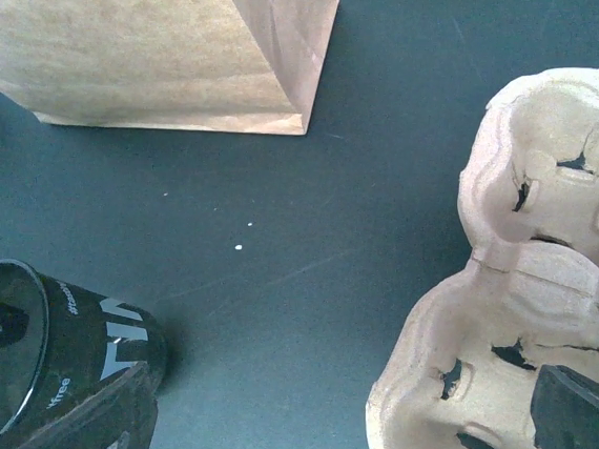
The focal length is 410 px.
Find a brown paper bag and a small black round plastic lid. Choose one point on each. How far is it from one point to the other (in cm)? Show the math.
Brown paper bag: pixel (187, 60), depth: about 23.2 cm
Small black round plastic lid: pixel (24, 322), depth: about 17.7 cm
Gap in the image plane: about 14.8 cm
Depth gap = 23.2 - 17.7 = 5.5 cm
Straight-line distance = sqrt(gap in the image plane^2 + depth gap^2) = sqrt(14.8^2 + 5.5^2) = 15.8 cm
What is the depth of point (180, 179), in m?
0.310
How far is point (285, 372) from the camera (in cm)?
24.7
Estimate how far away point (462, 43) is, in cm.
27.6
